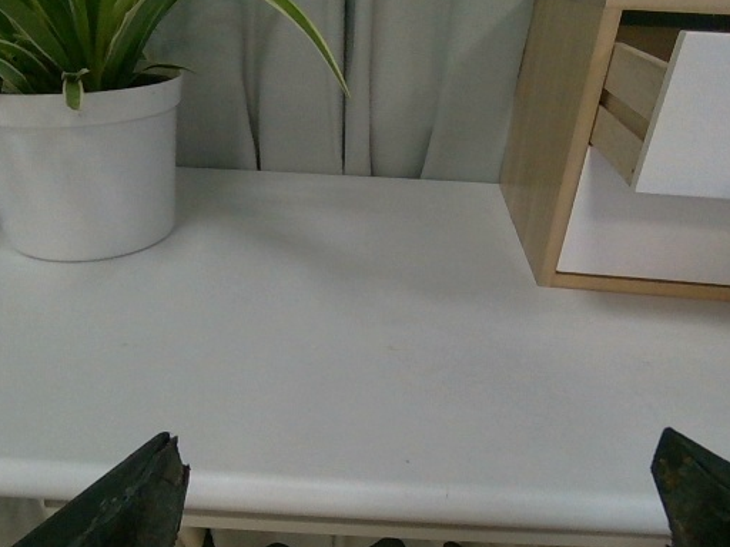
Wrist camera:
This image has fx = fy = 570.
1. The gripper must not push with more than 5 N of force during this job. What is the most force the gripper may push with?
5 N
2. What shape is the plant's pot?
The pot is round, like a cylinder that narrows slightly toward the bottom.
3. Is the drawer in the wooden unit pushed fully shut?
No, the upper drawer is pulled partly open.
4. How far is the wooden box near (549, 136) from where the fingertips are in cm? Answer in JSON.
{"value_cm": 42.9}
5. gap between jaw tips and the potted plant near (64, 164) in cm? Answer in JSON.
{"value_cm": 41.5}
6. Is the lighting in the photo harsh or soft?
The lighting is soft and somewhat dim, with only faint shadows on the tabletop.
